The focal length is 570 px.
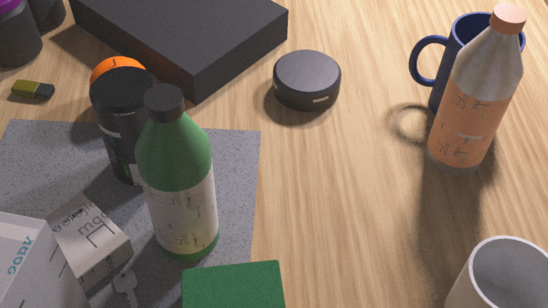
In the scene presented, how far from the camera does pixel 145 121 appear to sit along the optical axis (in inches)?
21.69

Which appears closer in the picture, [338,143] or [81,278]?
[81,278]

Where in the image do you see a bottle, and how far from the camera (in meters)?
[477, 93], 0.548 meters

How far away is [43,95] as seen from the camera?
699 millimetres

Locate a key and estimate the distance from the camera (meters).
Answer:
(126, 286), 0.543 meters

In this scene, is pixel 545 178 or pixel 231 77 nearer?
pixel 545 178

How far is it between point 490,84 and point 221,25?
34.5 centimetres

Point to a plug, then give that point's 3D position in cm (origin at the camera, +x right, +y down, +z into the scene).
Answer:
(32, 89), at (-29.6, -7.9, 69.9)

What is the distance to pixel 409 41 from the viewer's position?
794 mm

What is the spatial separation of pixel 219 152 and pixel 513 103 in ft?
1.230

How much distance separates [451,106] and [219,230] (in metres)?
0.270

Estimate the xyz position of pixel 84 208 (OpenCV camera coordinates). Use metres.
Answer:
(-0.189, 0.055, 0.568)

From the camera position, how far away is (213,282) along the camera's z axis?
50.8cm

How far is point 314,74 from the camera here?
2.278 ft

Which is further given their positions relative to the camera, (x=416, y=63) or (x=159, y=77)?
(x=159, y=77)

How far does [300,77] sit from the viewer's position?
69.0 centimetres

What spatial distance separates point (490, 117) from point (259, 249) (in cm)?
26.6

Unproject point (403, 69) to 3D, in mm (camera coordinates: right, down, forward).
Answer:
(172, -112, 756)

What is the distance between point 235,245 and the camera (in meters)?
0.578

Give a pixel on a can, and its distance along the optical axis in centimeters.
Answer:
[122, 116], 53.4 centimeters

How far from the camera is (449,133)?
60.3 centimetres
